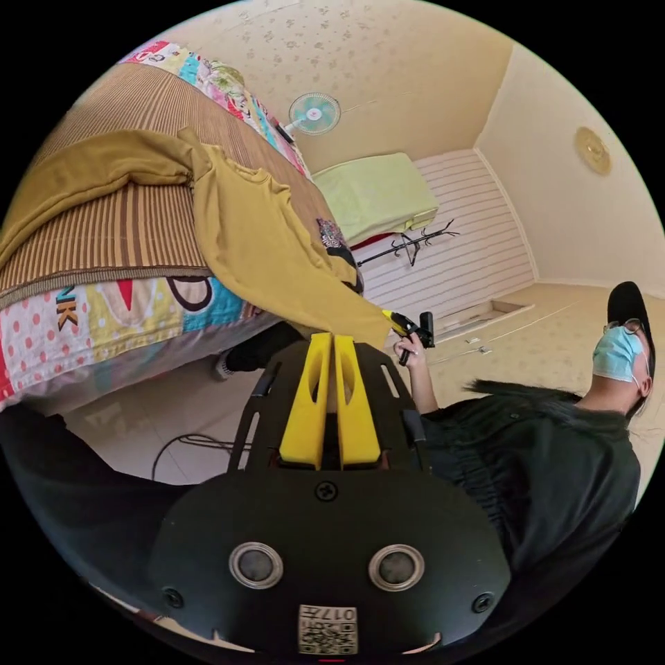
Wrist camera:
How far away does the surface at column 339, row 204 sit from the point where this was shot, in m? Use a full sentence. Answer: Relative to the camera, the surface at column 339, row 204 sits at a depth of 2.04 m.
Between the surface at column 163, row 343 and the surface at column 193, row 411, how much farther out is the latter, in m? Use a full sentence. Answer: In this image, the surface at column 193, row 411 is behind the surface at column 163, row 343 by roughly 0.54 m.
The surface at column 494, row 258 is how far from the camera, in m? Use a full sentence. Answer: Measured from the camera, the surface at column 494, row 258 is 2.17 m away.
